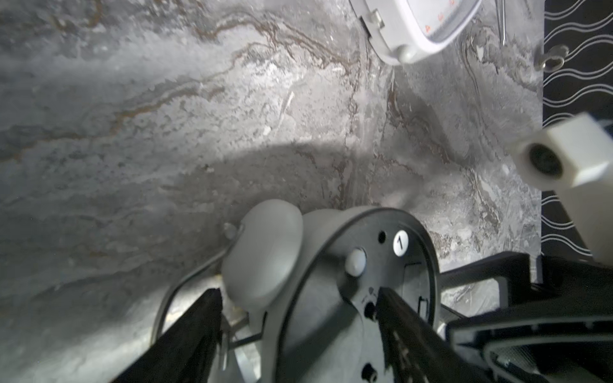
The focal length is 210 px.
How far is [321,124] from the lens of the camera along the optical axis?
0.151 metres

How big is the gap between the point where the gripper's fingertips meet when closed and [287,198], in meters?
0.061

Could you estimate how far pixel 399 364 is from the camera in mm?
80

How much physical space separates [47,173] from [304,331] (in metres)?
0.120

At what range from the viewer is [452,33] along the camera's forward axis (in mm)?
159

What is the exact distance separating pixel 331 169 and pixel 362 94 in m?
0.064

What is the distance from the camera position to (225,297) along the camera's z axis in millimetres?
120

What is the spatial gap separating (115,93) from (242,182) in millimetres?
67

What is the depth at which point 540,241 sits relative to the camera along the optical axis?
469 mm

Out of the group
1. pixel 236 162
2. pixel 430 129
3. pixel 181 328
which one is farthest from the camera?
pixel 430 129

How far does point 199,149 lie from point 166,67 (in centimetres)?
3.9

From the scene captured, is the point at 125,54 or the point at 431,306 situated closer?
the point at 125,54

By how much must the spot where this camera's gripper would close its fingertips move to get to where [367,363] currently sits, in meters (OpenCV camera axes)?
(0.035, 0.039, 0.017)

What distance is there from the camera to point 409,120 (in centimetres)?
20.4

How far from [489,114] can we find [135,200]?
1.339ft

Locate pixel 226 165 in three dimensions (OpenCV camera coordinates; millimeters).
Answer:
(-42, -9, 119)

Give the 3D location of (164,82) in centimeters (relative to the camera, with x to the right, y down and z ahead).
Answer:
(-6.6, -4.5, 10.3)

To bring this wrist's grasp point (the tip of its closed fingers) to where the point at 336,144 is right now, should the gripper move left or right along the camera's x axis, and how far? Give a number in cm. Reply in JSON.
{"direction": "right", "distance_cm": 2.6}

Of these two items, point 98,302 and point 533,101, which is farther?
point 533,101

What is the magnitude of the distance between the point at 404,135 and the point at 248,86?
14.9cm

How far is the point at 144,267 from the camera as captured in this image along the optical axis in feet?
0.332

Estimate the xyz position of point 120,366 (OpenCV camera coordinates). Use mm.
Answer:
(-83, 80, 98)

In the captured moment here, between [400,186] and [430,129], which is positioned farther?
[430,129]

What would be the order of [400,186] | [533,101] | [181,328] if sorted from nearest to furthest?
[181,328] < [400,186] < [533,101]

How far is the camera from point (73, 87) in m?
0.087

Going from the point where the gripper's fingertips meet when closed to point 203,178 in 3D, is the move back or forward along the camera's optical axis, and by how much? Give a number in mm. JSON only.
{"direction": "forward", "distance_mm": 18}

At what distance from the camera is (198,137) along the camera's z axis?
111 mm
